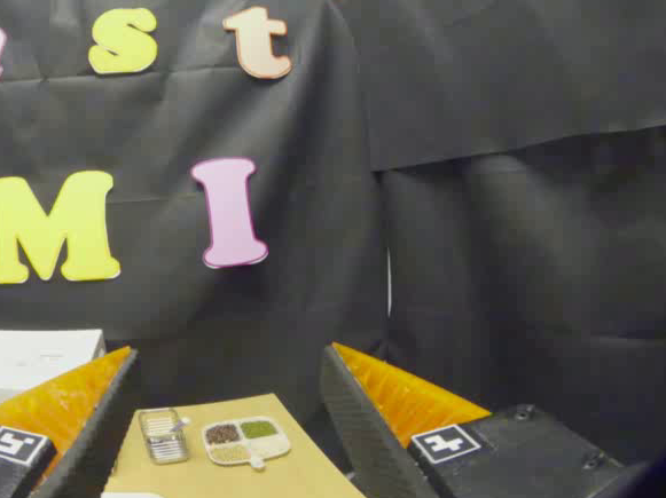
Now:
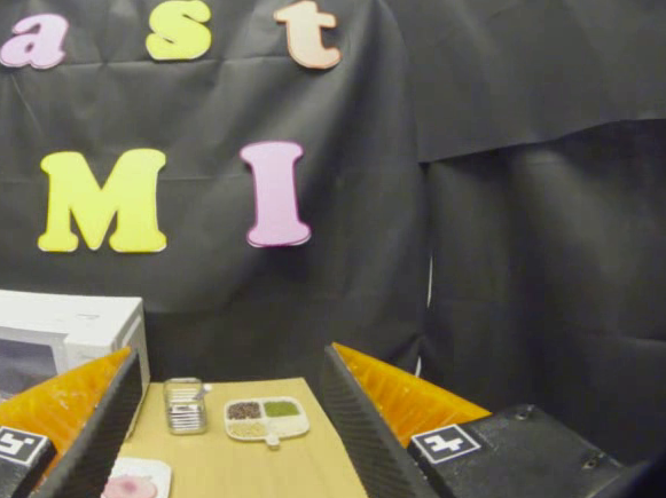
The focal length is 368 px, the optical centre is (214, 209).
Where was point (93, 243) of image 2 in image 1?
[44, 272]
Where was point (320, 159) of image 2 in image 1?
[273, 174]
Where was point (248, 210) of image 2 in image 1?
[202, 230]
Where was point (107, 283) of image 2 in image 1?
[62, 314]
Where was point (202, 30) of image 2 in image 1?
[147, 40]
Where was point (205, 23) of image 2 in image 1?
[151, 33]
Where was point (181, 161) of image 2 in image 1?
[130, 182]
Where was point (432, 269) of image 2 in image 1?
[391, 277]
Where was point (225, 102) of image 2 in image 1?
[173, 117]
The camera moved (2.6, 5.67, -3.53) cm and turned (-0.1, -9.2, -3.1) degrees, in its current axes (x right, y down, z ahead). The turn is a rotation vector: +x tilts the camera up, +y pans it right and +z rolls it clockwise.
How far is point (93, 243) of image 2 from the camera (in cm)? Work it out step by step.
In image 1: (44, 272)
Lens distortion: too large to triangulate
Depth by eye ~ 90.6 cm
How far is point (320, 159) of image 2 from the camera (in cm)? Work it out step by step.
In image 1: (273, 174)
Lens distortion: too large to triangulate
Depth by eye ~ 92.1 cm
